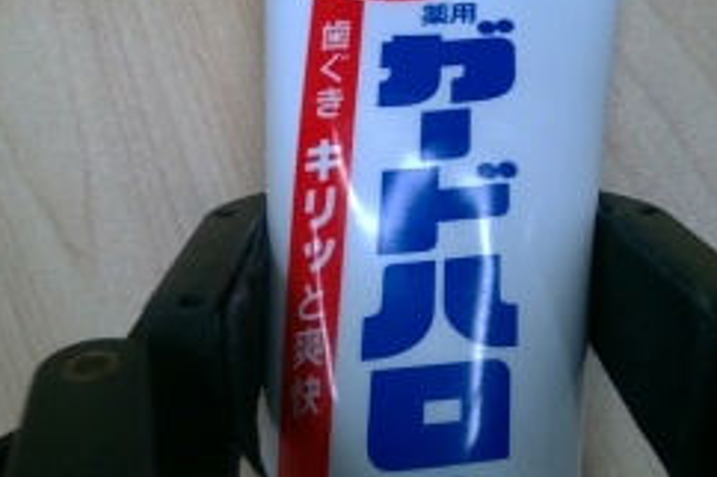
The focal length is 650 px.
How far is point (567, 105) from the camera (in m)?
0.083
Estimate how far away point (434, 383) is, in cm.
7.7
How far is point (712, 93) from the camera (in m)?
0.111
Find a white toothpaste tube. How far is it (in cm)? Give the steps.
Location: (445, 208)
Edges: (268, 222), (591, 222)
Span in pixels = 591 - 268 = 323 px
True span ~ 4.2 cm
Distance from the camera = focal length * true span / span in pixels = 650 * 4.2 / 323 = 8.5 cm
